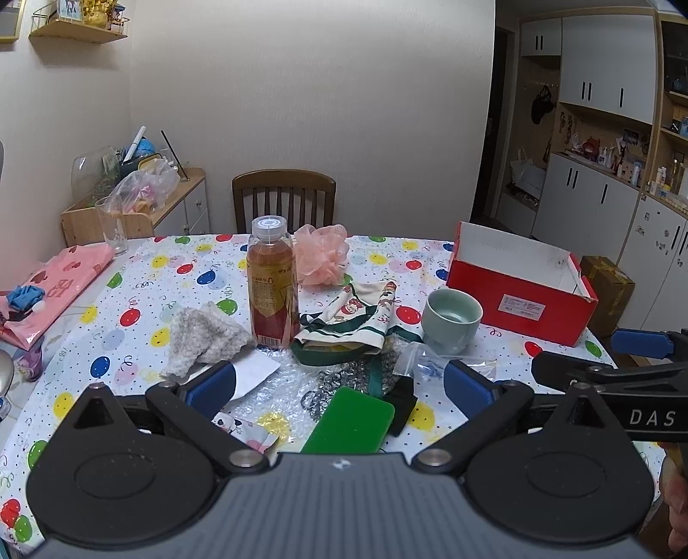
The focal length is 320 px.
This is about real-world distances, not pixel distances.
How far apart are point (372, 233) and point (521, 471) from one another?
4.965 feet

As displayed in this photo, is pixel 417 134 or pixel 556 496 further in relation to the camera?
pixel 417 134

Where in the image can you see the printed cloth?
[357, 320]

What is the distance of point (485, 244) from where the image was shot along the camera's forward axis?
2.160 ft

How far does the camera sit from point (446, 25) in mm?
1006

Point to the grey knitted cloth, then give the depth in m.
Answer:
[204, 338], 0.411 m

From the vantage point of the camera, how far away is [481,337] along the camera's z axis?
50.0 cm

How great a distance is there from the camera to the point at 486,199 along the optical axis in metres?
3.13

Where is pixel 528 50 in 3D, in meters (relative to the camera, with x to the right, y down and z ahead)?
(1.744, -2.199, 1.998)

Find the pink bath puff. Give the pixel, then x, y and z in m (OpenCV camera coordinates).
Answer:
[323,254], at (-0.032, -0.056, 0.567)

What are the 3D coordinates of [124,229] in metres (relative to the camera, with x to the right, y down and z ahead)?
(-0.558, -0.146, 0.684)

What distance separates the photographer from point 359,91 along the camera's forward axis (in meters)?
1.17

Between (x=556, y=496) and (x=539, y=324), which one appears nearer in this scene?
(x=556, y=496)

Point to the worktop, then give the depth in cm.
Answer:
(142, 275), 60.3 cm

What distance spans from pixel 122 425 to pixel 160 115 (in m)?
1.47

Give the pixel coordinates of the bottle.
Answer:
[272,284]

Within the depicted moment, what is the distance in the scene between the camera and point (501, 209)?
117.17 inches

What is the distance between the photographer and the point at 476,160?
1.37 m

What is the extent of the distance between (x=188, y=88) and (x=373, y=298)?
1207 mm

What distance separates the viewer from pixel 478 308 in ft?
1.48

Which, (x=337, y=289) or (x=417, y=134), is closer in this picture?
(x=337, y=289)

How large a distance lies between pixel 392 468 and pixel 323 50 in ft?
4.62
